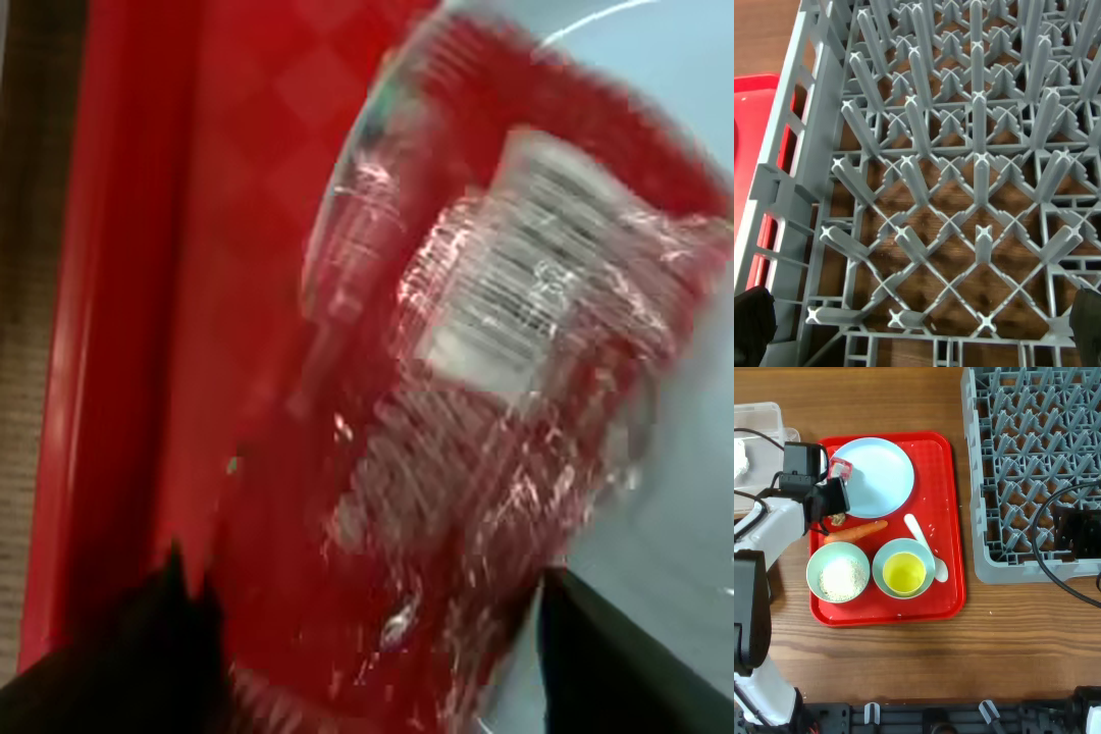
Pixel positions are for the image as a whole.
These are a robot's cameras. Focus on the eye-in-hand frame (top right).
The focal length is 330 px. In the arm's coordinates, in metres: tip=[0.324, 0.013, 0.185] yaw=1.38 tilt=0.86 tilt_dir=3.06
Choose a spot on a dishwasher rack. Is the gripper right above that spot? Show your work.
Dishwasher rack: at (1006, 154)
Where the gripper would land: (953, 322)
Offset right in the image ~ 0.056 m
Offset up in the image ~ 0.149 m
Image right, in the arm's axes = (cos(yaw), sin(yaw)) = (cos(1.38), sin(1.38)) = (0.190, 0.982)
Image up, in the arm's axes = (-sin(yaw), cos(yaw)) = (-0.982, 0.190)
Move = offset right * image right + offset up * image up = 0.056 * (0.190, 0.982) + 0.149 * (-0.982, 0.190) = (-0.136, 0.083) m
New position = tip + move = (0.324, 0.013) + (-0.136, 0.083) = (0.188, 0.096) m
Distance to move = sqrt((-0.136)**2 + 0.083**2) = 0.159 m
Lined up (within 0.02 m)? 0.159 >= 0.02, so no
